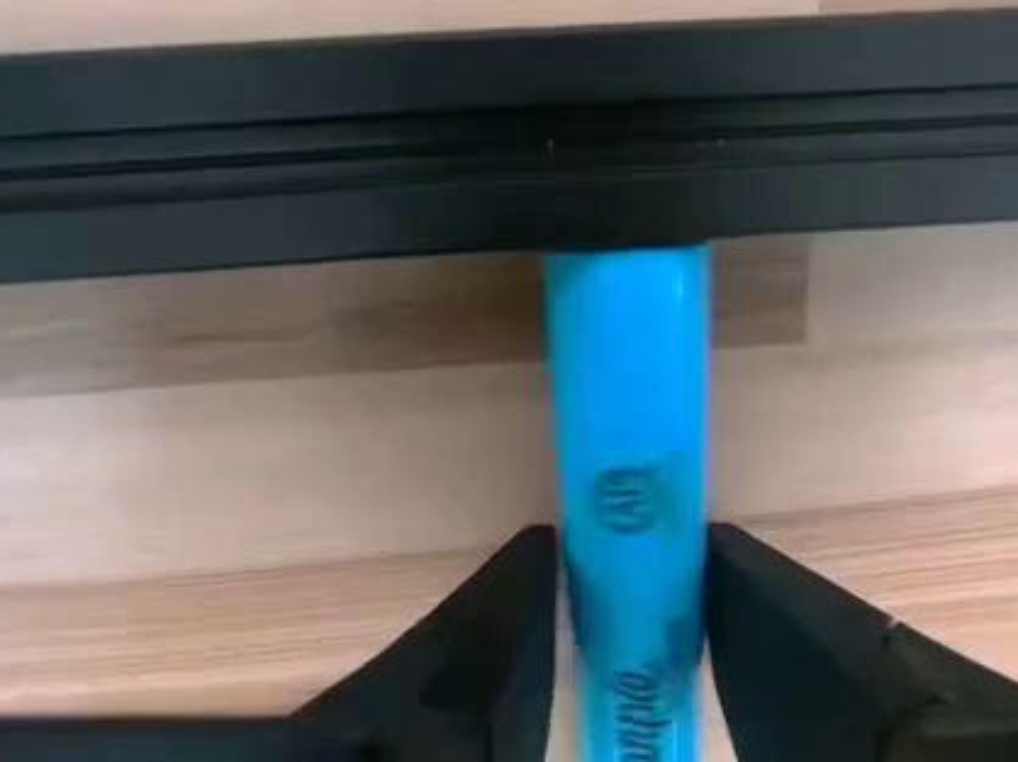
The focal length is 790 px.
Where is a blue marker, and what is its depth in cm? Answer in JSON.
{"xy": [627, 371], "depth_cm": 8.3}
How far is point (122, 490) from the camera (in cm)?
9.9
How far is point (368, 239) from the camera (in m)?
0.075
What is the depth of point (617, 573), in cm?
9.0
